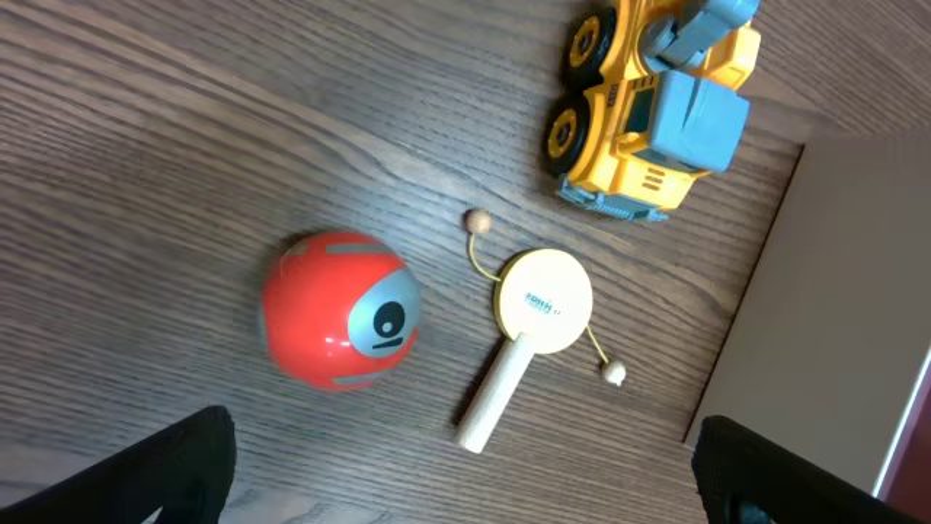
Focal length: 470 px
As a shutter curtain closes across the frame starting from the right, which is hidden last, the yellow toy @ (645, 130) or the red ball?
The red ball.
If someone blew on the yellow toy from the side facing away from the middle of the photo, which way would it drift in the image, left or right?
Left.
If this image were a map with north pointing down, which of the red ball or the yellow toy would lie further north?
The red ball.
